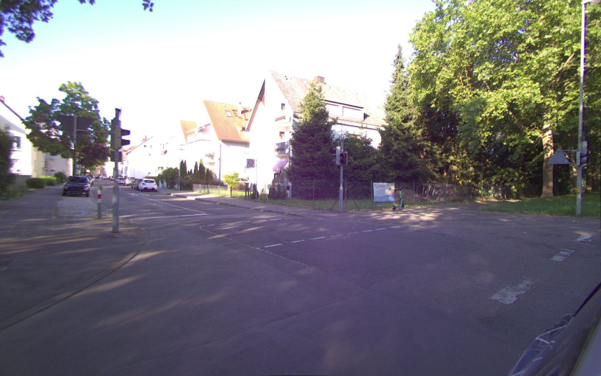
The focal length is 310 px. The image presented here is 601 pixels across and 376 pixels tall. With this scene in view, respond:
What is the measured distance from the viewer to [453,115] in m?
30.1

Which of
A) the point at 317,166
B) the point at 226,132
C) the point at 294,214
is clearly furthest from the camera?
the point at 226,132

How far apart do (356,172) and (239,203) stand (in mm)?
10752

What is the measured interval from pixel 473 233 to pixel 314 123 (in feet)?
55.2

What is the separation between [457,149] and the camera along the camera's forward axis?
32.0 m

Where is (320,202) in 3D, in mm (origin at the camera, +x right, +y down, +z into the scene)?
(1634, 1158, 20853)

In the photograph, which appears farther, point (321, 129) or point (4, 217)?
point (321, 129)

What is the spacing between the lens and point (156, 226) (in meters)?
10.1

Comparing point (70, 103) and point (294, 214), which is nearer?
point (294, 214)

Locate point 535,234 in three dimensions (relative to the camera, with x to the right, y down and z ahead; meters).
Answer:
(6.68, 1.35, 8.68)

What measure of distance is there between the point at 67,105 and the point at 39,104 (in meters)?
2.21

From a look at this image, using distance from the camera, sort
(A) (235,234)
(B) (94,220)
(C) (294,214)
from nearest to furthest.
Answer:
(A) (235,234)
(B) (94,220)
(C) (294,214)

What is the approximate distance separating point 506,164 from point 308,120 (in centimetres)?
3122

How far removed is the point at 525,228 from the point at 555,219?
12.3 feet

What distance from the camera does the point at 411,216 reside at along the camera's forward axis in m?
13.3

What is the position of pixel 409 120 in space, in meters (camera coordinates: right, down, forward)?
(10.92, -5.97, 30.03)

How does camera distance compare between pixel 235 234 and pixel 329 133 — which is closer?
pixel 235 234

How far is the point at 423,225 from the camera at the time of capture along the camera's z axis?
10.2 m

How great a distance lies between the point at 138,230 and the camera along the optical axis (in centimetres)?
923

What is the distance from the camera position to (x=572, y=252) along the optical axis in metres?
6.56

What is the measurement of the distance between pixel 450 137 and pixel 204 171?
3042cm

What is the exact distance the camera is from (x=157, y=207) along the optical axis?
17062 millimetres

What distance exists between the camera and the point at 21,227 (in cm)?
904
